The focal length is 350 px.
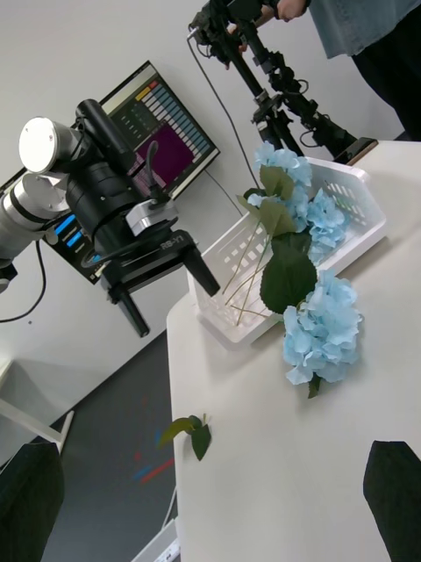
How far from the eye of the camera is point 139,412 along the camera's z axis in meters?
2.232

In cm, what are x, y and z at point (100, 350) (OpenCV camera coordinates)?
(-85.0, 55.2, 277.3)

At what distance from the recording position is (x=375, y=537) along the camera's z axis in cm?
31.5

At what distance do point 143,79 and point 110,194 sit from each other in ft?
6.123

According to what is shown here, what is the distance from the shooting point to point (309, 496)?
0.381 m

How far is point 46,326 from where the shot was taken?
2603mm

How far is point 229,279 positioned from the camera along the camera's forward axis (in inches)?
32.79

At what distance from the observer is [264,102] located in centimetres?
101.7

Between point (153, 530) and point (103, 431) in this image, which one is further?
point (103, 431)

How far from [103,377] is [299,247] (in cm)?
261.7

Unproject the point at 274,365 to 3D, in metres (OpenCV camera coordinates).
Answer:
(0.111, 0.136, 0.561)

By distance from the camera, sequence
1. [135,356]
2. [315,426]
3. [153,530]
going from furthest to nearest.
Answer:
[135,356]
[153,530]
[315,426]

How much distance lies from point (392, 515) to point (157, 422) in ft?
6.897

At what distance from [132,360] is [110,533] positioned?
4.370ft

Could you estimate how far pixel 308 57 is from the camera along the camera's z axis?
2.091m

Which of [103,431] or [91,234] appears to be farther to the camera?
[103,431]

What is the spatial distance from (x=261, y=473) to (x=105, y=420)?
2319 mm

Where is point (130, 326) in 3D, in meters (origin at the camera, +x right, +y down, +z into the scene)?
(-0.596, 0.346, 2.715)

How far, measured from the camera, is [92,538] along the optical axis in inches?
68.02

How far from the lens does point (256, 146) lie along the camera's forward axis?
224.2 cm

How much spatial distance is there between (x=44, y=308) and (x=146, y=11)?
2.012 m

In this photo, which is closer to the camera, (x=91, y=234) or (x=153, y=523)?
(x=91, y=234)

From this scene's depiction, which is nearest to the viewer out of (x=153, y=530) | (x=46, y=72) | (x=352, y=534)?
(x=352, y=534)
